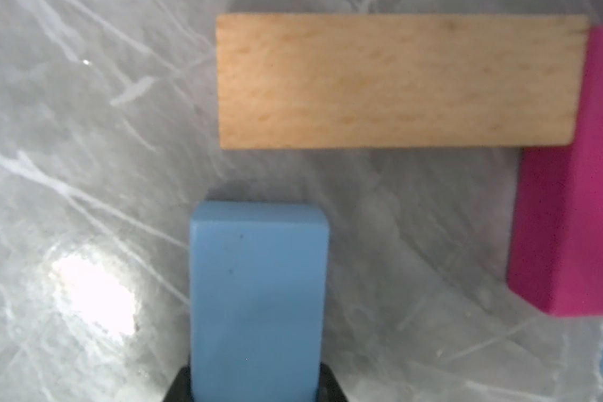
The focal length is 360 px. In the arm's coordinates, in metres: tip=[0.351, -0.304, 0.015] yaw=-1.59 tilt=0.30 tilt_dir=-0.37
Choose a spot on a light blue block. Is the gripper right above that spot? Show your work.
Light blue block: at (241, 387)
Going straight down, the gripper lands at: (260, 381)
Offset right in the image ≈ -0.006 m
Offset up in the image ≈ 0.013 m
Image right, in the arm's axes = (cos(yaw), sin(yaw)) = (cos(-1.59), sin(-1.59)) = (-0.019, -1.000)
Image up, in the arm's axes = (-sin(yaw), cos(yaw)) = (1.000, -0.019)
Move = offset right × image right + offset up × image up = -0.006 × (-0.019, -1.000) + 0.013 × (1.000, -0.019) = (0.013, 0.006) m
New position = tip + move = (0.351, -0.304) + (0.013, 0.006) = (0.364, -0.298) m
Length of the move = √(0.013² + 0.006²) = 0.014 m
Lined up (within 0.02 m)? 0.014 < 0.02, so yes
